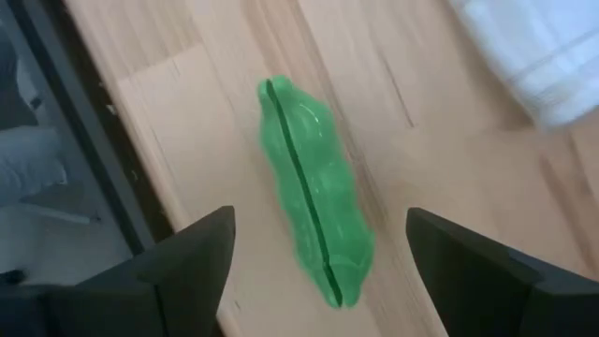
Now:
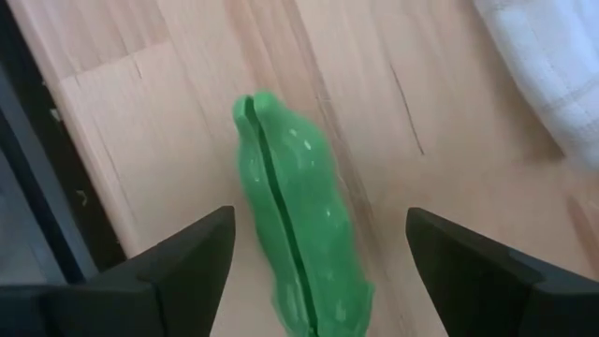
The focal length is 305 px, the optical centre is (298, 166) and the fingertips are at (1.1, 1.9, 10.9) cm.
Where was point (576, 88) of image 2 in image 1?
[533, 62]
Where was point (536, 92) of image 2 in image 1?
[501, 68]
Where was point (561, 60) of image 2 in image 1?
[518, 43]
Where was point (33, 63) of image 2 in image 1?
[93, 67]
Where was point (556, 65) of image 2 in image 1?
[514, 47]
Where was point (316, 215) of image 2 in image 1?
[325, 175]
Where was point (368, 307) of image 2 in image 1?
[370, 249]
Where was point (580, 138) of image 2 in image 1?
[539, 103]
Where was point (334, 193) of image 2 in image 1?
[339, 159]
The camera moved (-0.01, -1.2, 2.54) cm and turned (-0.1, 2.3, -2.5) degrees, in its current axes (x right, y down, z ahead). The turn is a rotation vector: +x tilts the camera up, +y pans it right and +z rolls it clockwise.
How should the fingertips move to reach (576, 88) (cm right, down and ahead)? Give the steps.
Match in image 1: (533, 62)
Lens distortion: small
With the camera's turn undone = (533, 62) rotated by (0.1, -2.3, 2.5) degrees = (518, 74)
Shift in x = 518 - 576 = -58 px
Pixels from centre = 518 - 298 = 220 px
Depth = (focal length * move right - pixels from centre * move ahead) / shift = (305 * (-0.01) - 220 * 2.54) / (-58) = (-3.05 - 558.8) / (-58) = -561.85 / (-58) = 9.7 cm
Right of the camera: about 9.0 cm
Down from the camera: about -2.5 cm
From the fingertips = (right, down, depth) - fingertips = (9.0, -2.5, 9.7) - (1.1, 1.9, 10.9) = (7.9, -4.4, -1.2) cm
Between the fingers? no
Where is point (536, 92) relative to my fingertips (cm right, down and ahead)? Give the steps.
Match in image 1: (501, 68)
Lens distortion: small
With the camera's turn undone = (501, 68) rotated by (0.1, -2.3, 2.5) degrees = (488, 78)
Shift in x = 488 - 536 = -48 px
Pixels from centre = 488 - 298 = 190 px
Depth = (focal length * move right - pixels from centre * move ahead) / shift = (305 * (-0.01) - 190 * 2.54) / (-48) = (-3.05 - 482.6) / (-48) = -485.65 / (-48) = 10.1 cm
Right of the camera = (x - centre x) * depth / focal length = (536 - 298) * 10.1 / 305 = 7.9 cm
Down from the camera = (y - centre y) * depth / focal length = (92 - 166) * 10.1 / 305 = -2.5 cm
From the fingertips = (right, down, depth) - fingertips = (7.9, -2.5, 10.1) - (1.1, 1.9, 10.9) = (6.8, -4.4, -0.8) cm
Between the fingers? no
